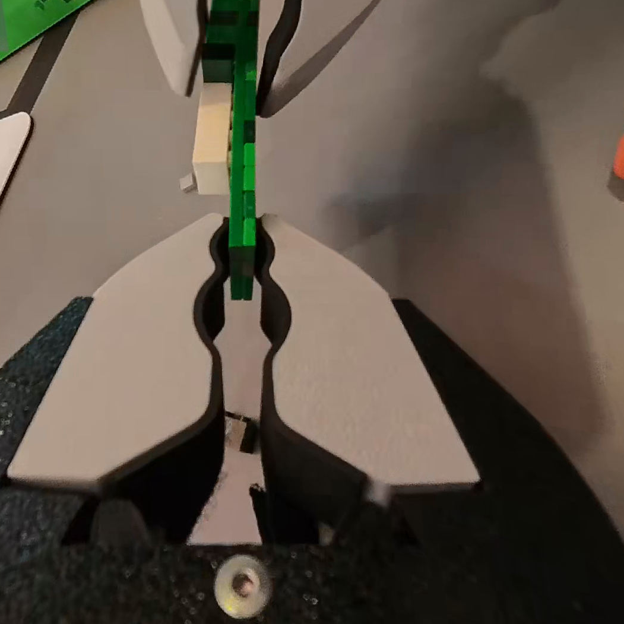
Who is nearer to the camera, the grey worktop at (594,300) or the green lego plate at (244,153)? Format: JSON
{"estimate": "green lego plate"}

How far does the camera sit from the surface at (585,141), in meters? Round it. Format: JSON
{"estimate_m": 0.17}

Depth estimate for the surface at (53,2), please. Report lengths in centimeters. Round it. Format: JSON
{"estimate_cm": 37}

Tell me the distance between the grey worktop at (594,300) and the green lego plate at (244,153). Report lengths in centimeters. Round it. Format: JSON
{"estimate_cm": 11}

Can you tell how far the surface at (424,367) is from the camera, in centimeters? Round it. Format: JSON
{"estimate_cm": 9}

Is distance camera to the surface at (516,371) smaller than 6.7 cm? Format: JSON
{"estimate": false}

